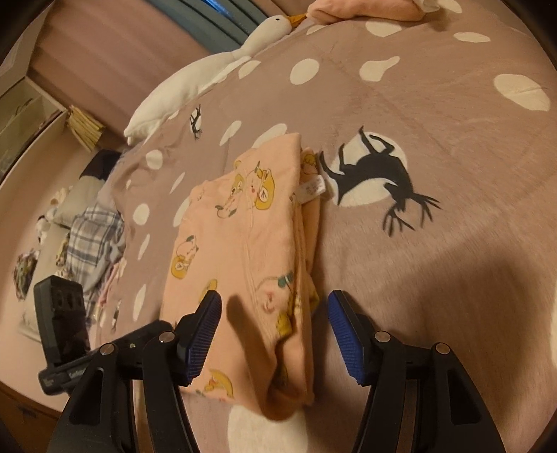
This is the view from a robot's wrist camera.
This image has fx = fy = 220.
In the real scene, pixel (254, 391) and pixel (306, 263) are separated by 3.0 in, point to point.
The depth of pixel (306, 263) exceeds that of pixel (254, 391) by 1.7 in.
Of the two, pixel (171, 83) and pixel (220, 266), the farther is pixel (171, 83).
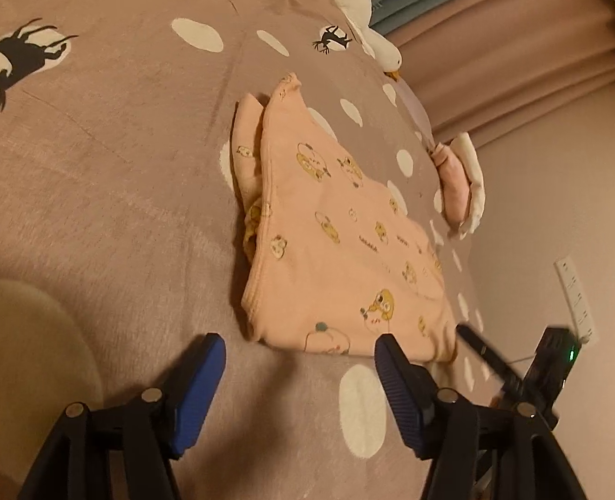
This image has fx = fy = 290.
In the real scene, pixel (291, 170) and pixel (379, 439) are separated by 8.4 in, point to point.
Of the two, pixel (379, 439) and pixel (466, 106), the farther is pixel (466, 106).
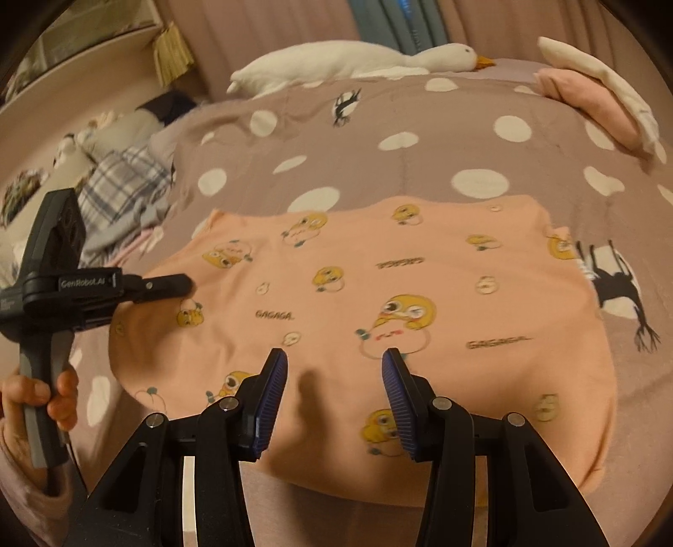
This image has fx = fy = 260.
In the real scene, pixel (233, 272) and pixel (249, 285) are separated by 1.0 in, point to point.
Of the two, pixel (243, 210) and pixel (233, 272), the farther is pixel (243, 210).
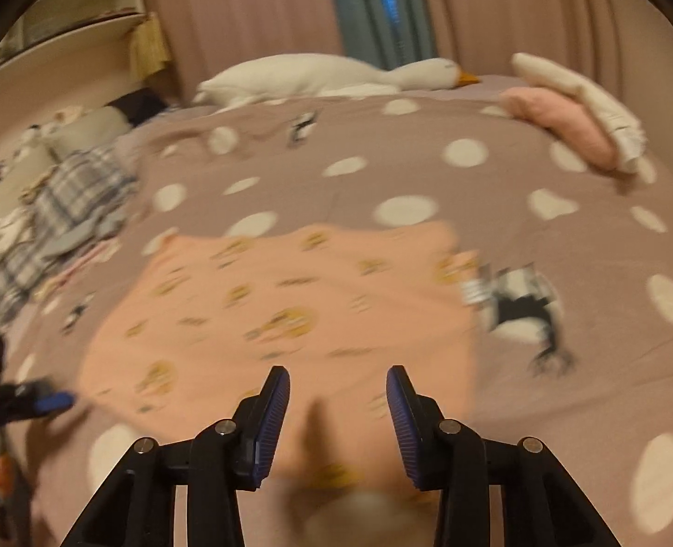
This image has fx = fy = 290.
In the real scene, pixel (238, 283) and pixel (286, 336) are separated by 3.5 in, point to point.
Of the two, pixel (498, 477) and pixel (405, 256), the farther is pixel (405, 256).
